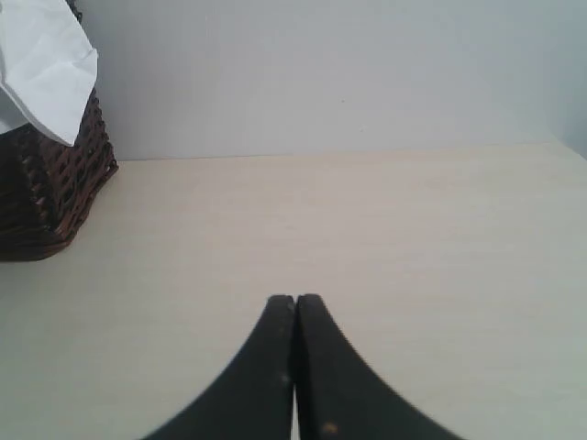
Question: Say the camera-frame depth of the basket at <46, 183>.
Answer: 446 mm

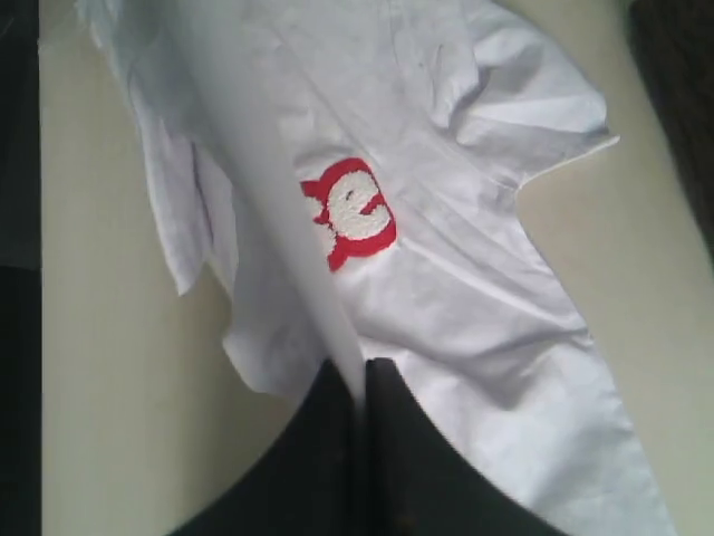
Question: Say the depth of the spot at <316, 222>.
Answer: 368 mm

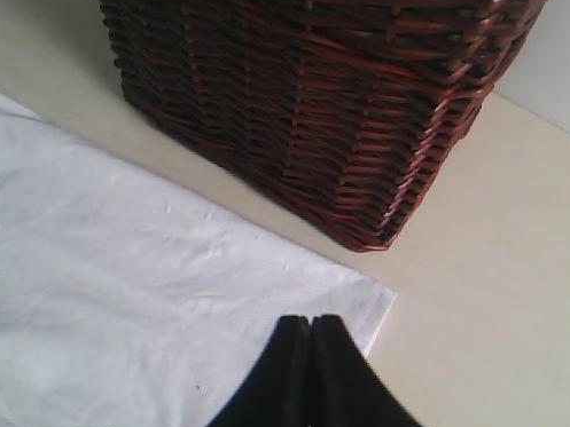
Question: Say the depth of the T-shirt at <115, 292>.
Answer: 426 mm

